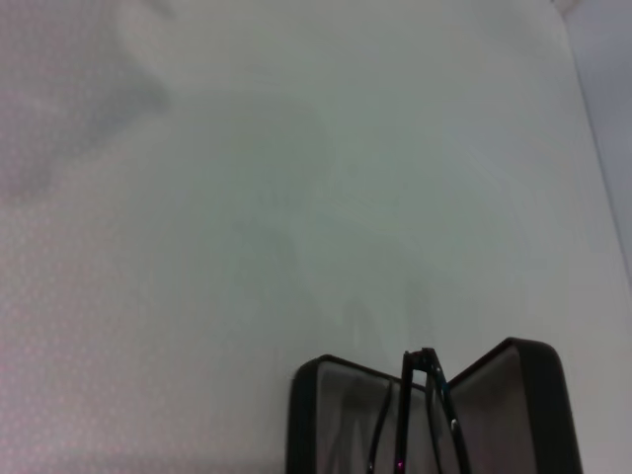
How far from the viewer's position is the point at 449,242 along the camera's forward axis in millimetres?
307

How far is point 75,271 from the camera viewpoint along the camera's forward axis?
0.171m

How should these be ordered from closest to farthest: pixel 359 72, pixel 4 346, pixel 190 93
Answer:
pixel 4 346, pixel 190 93, pixel 359 72

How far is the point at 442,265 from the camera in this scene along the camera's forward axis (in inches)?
11.61

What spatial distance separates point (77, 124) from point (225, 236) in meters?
0.059

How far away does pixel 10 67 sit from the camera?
18.1 cm

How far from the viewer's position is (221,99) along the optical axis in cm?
23.6

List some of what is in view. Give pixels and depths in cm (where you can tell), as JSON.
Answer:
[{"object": "open case", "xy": [330, 416], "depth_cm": 20.3}, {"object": "glasses", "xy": [422, 368]}]

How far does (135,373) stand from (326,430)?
2.60 inches

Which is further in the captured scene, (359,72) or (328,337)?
(359,72)

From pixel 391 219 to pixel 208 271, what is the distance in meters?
0.109

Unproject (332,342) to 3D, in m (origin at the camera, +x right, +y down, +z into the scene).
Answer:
(0.004, 0.039, 0.227)

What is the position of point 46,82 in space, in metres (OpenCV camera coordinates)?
(-0.086, -0.049, 0.188)

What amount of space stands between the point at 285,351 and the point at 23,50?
0.128 m

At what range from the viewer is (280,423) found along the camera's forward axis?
7.82 inches

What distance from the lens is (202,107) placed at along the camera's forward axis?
228mm

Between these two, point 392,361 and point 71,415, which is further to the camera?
point 392,361

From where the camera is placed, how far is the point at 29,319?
0.518 feet
